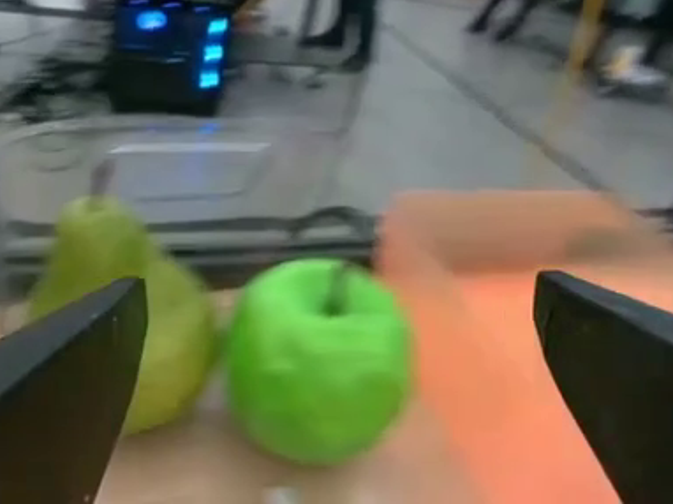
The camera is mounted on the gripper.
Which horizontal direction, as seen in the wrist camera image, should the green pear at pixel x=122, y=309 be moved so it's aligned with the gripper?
Right
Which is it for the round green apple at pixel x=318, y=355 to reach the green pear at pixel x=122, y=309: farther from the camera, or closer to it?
Closer
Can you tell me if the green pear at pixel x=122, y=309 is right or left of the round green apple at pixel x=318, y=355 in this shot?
Left
